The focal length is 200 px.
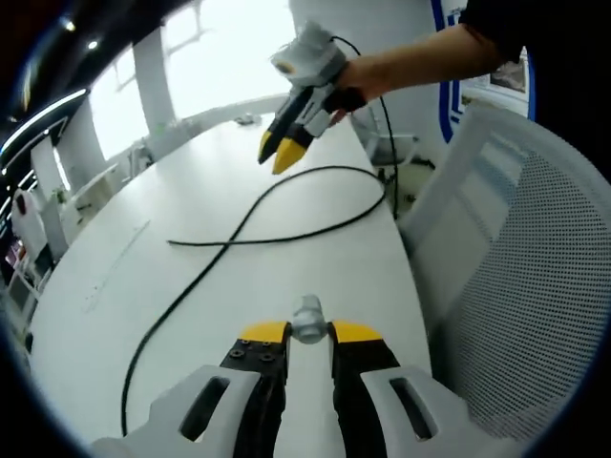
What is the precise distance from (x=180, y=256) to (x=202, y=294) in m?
0.106

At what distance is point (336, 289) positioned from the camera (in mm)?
229

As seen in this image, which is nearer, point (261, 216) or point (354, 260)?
point (354, 260)

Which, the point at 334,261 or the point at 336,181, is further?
the point at 336,181

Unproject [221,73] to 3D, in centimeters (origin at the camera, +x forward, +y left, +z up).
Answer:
(154.2, 94.4, 170.8)

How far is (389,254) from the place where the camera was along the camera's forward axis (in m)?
0.261

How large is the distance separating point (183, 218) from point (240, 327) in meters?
0.301

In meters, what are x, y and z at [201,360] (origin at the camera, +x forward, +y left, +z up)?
(0.165, 0.117, -0.141)

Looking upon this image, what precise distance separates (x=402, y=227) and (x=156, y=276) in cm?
41.5

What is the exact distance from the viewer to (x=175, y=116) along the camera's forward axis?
1.775 metres

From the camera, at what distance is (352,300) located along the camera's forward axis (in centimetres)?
21.6

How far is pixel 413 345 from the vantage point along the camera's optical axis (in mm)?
163

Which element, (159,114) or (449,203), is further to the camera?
(159,114)

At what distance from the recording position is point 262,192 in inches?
16.77

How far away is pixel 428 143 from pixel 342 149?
1.827m

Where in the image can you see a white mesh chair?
[535, 287]

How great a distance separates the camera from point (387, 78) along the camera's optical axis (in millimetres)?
195

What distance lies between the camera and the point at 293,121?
238 millimetres
